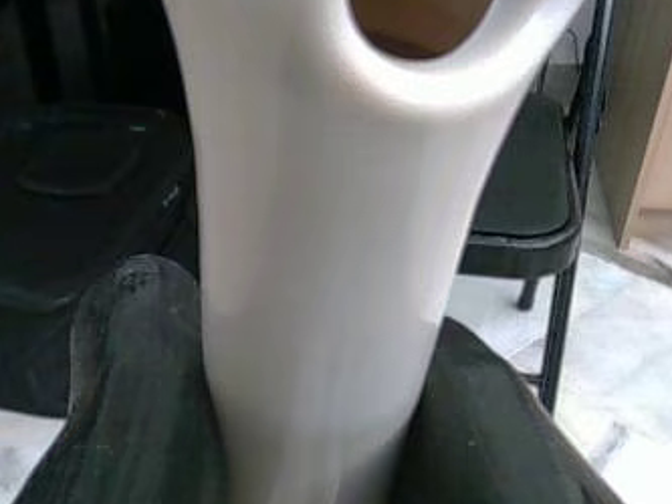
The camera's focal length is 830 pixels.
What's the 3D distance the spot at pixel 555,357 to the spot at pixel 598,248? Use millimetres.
about 515 millimetres
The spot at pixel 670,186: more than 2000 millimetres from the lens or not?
no
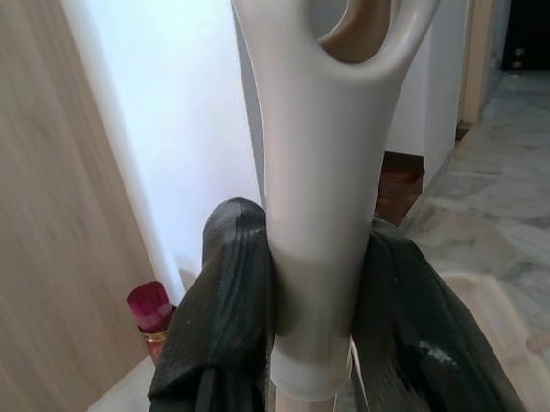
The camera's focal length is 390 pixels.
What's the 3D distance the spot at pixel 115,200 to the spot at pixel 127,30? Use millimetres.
about 425 millimetres
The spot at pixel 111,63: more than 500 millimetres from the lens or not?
yes
